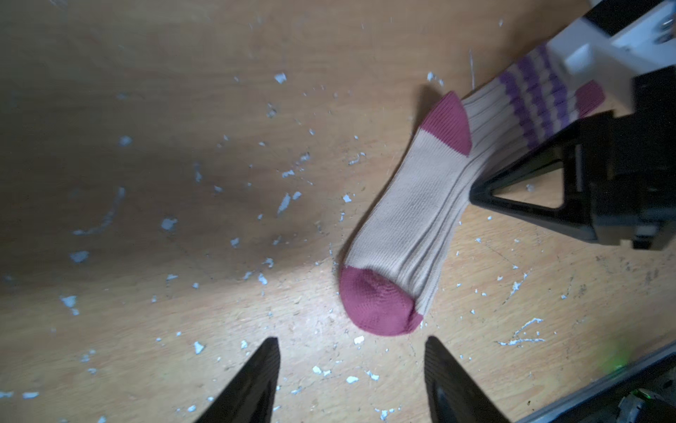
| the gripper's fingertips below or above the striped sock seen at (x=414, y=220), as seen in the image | below |
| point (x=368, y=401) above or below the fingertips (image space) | below |
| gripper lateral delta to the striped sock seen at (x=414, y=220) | 5.8 cm right |
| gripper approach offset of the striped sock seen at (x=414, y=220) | 10.5 cm |
